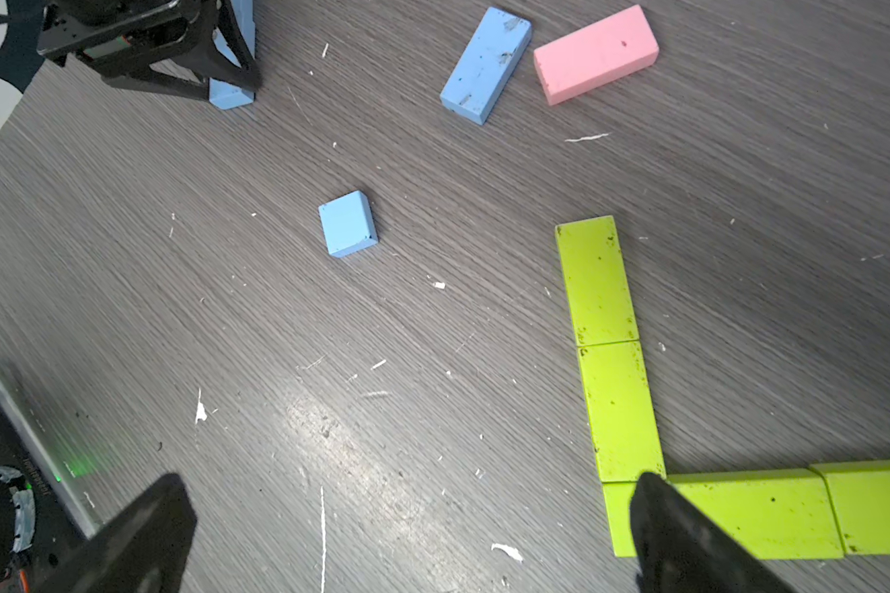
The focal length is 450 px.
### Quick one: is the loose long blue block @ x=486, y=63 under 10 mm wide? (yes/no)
no

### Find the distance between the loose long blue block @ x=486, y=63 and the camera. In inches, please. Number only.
10.5

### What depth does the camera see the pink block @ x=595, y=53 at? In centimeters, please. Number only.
25.0

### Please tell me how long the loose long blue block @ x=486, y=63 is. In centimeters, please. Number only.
6.4

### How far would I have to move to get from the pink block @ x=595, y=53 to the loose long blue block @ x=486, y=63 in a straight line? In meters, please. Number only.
0.061

